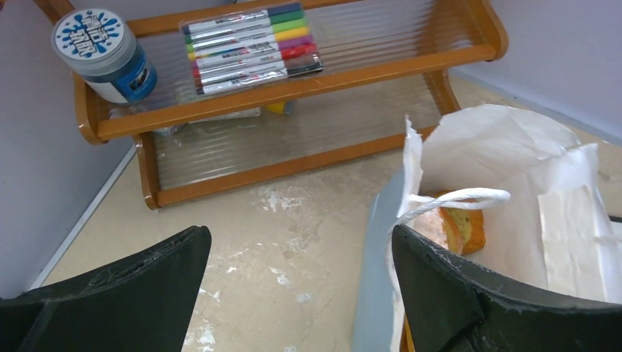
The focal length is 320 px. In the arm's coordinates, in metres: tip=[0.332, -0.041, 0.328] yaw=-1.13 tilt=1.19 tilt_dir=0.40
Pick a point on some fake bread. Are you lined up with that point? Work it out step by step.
Fake bread: pixel (467, 219)
Going straight down, the gripper lands at: (289, 272)
Offset right in the image ≈ 0.196 m
Offset up in the image ≈ 0.049 m
Image right, in the arm's axes = (cos(yaw), sin(yaw)) = (cos(-1.13), sin(-1.13)) = (0.427, -0.904)
Image up, in the arm's axes = (-sin(yaw), cos(yaw)) = (0.904, 0.427)
Move = offset right × image right + offset up × image up = 0.196 × (0.427, -0.904) + 0.049 × (0.904, 0.427) = (0.128, -0.156) m
Target = tip + move = (0.332, -0.041) + (0.128, -0.156) = (0.460, -0.197) m
Distance to move = √(0.128² + (-0.156)²) = 0.202 m
Lined up (within 0.02 m)? 0.202 ≥ 0.02, so no
